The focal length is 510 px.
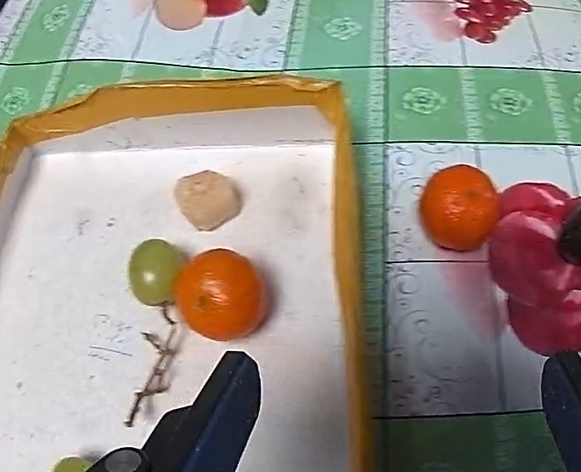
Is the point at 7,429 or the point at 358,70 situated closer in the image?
the point at 7,429

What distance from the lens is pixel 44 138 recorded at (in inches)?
10.25

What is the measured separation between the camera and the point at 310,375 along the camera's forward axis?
0.652 ft

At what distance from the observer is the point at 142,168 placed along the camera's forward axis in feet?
0.85

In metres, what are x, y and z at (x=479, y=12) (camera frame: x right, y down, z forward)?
(0.119, -0.149, 0.298)

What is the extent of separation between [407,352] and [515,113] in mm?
146

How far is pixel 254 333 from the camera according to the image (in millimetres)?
210

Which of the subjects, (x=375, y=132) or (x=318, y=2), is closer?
(x=375, y=132)

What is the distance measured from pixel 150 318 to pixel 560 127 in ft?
0.75

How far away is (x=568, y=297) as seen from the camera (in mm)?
198

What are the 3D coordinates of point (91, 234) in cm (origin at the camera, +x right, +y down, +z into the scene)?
(-10.1, 0.0, 24.5)

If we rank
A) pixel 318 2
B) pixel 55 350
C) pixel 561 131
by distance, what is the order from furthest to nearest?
pixel 318 2
pixel 561 131
pixel 55 350

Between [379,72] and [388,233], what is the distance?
107 mm

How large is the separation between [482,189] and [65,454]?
0.695ft

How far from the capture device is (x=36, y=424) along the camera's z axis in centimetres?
20.0

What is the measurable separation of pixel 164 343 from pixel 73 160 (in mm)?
124

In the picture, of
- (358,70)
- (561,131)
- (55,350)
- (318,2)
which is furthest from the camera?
(318,2)

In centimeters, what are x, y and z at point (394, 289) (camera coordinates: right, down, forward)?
(4.4, 2.3, 21.3)

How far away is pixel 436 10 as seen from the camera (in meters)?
0.30

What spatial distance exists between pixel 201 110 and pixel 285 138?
4.4 cm

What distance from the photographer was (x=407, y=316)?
206 mm

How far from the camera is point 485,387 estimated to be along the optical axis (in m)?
0.18

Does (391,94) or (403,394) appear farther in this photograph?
(391,94)
